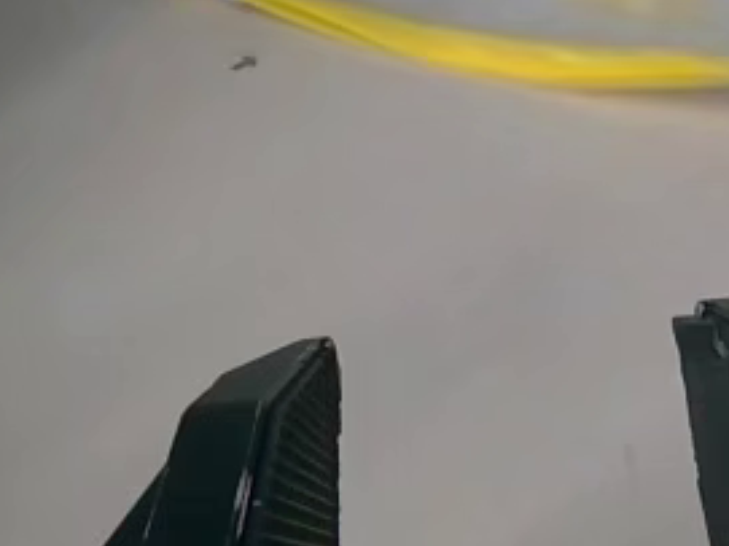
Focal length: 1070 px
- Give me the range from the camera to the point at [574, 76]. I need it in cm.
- 28.1 cm
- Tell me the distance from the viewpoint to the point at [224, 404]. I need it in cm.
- 8.1 cm
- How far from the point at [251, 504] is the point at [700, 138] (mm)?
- 213 mm
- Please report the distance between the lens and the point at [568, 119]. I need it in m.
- 0.273 m
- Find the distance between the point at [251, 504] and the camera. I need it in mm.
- 71 mm
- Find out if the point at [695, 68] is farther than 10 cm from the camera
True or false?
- true
